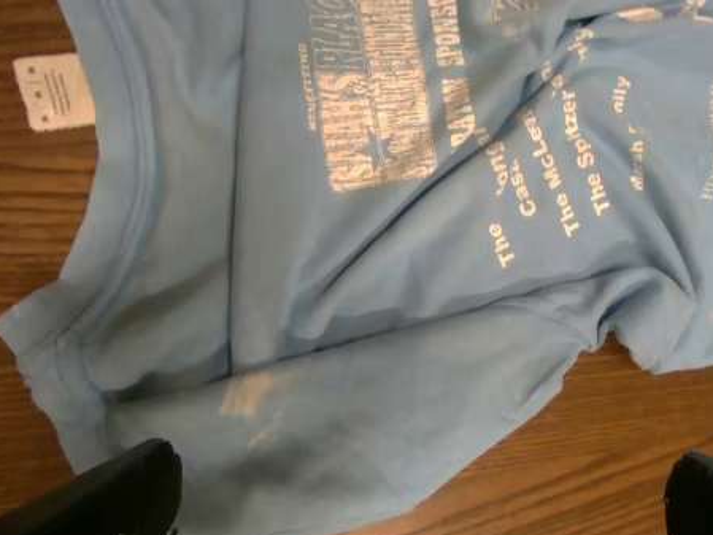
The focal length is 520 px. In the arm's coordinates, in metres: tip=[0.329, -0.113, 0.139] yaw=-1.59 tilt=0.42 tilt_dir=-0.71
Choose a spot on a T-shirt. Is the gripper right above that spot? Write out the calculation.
T-shirt: at (427, 189)
Going straight down, the gripper lands at: (336, 318)
Error right in the image ≈ 0.043 m
Error up in the image ≈ 0.059 m
Image right, in the arm's axes = (cos(yaw), sin(yaw)) = (cos(-1.59), sin(-1.59)) = (-0.019, -1.000)
Image up, in the arm's axes = (-sin(yaw), cos(yaw)) = (1.000, -0.019)
Move = error right × image right + error up × image up = 0.043 × (-0.019, -1.000) + 0.059 × (1.000, -0.019) = (0.058, -0.044) m
Target = tip + move = (0.329, -0.113) + (0.058, -0.044) = (0.387, -0.157) m
Length of the move = √(0.058² + (-0.044)²) = 0.073 m
Lined up (within 0.02 m)? 0.073 ≥ 0.02, so no
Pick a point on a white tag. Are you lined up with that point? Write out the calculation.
White tag: at (50, 73)
Going straight down, the gripper lands at: (336, 318)
Error right in the image ≈ -0.107 m
Error up in the image ≈ 0.099 m
Image right, in the arm's axes = (cos(yaw), sin(yaw)) = (cos(-1.59), sin(-1.59)) = (-0.019, -1.000)
Image up, in the arm's axes = (-sin(yaw), cos(yaw)) = (1.000, -0.019)
Move = error right × image right + error up × image up = -0.107 × (-0.019, -1.000) + 0.099 × (1.000, -0.019) = (0.101, 0.105) m
Target = tip + move = (0.329, -0.113) + (0.101, 0.105) = (0.430, -0.008) m
Length of the move = √(0.101² + 0.105²) = 0.146 m
Lined up (within 0.02 m)? 0.146 ≥ 0.02, so no
